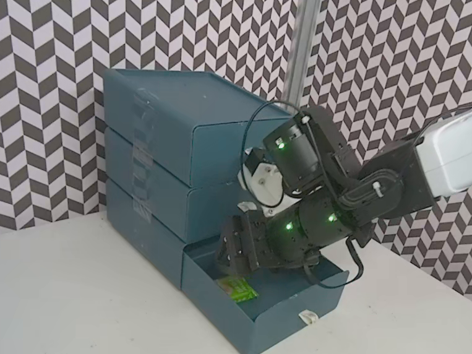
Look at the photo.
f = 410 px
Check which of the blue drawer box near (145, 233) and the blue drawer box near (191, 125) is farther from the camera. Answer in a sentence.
Checking the blue drawer box near (145, 233) against the blue drawer box near (191, 125), the farther from the camera turns out to be the blue drawer box near (145, 233).
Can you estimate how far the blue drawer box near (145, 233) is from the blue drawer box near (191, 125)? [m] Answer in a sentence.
Measured in 3D, the distance from the blue drawer box near (191, 125) to the blue drawer box near (145, 233) is 0.197 metres.
